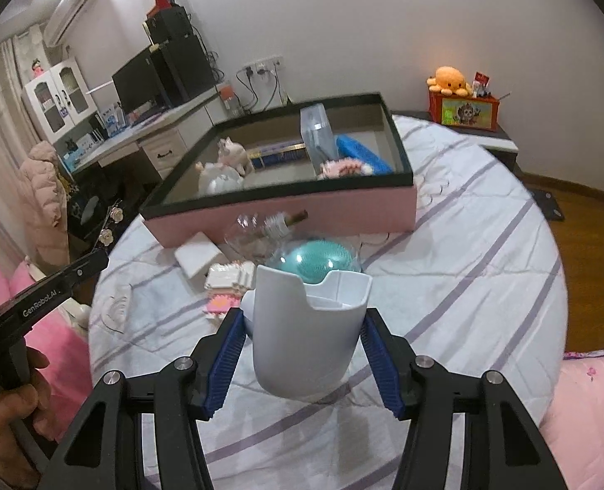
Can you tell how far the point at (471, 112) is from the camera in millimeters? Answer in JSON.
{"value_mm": 833}
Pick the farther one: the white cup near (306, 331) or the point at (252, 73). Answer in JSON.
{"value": "point at (252, 73)"}
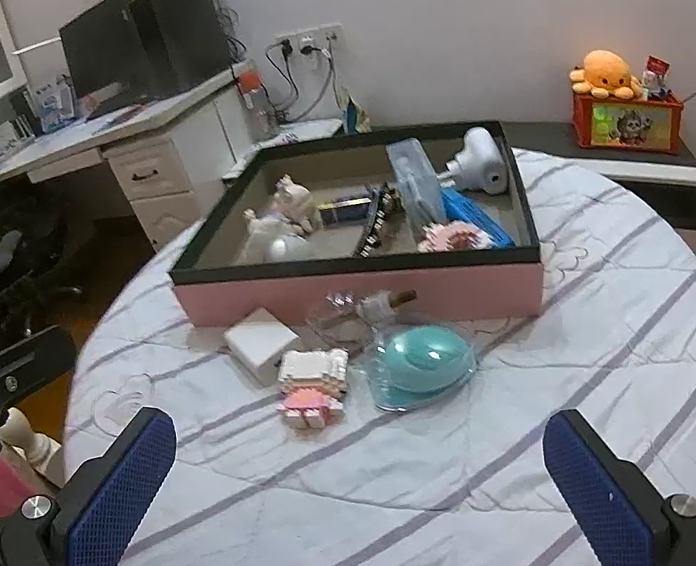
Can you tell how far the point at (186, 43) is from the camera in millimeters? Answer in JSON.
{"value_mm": 1192}
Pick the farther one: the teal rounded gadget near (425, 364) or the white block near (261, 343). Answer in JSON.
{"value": "white block"}
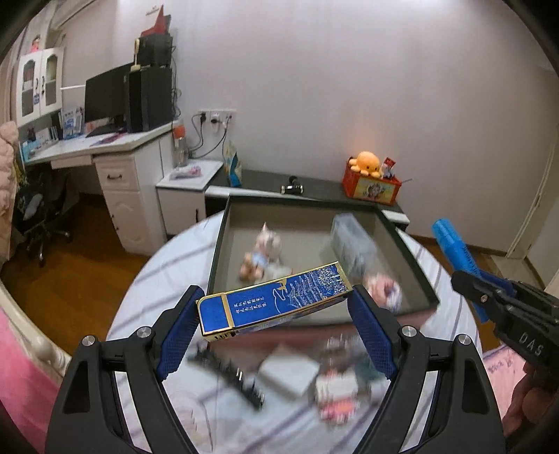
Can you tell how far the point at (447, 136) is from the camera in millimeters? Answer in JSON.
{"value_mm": 1057}
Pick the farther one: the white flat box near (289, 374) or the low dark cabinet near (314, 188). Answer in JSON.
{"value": "low dark cabinet"}
